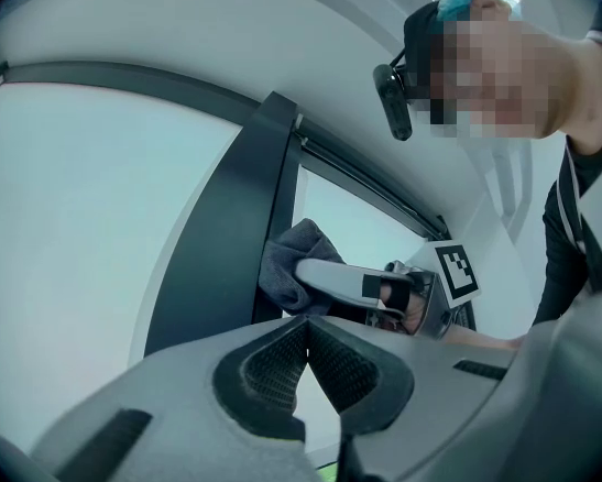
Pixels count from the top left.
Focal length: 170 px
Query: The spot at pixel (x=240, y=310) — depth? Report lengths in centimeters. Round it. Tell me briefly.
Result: Maybe 13 centimetres.
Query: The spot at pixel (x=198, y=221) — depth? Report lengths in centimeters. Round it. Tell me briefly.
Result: Maybe 13 centimetres.
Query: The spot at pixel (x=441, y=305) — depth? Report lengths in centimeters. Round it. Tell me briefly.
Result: Maybe 11 centimetres.
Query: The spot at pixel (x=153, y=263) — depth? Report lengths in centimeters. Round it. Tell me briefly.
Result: Maybe 23 centimetres.
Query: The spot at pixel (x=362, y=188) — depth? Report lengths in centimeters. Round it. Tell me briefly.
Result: Maybe 50 centimetres.
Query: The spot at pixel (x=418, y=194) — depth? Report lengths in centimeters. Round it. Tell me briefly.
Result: Maybe 61 centimetres.
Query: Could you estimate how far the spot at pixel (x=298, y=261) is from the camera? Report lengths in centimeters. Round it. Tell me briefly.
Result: It's 15 centimetres away.
